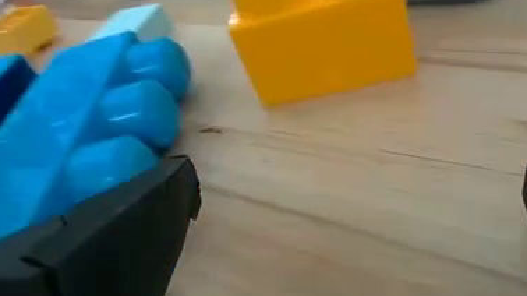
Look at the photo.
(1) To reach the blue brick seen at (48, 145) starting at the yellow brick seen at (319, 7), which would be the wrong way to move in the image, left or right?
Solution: Right
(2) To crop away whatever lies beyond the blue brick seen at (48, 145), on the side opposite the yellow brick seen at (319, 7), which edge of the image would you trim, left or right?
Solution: Left
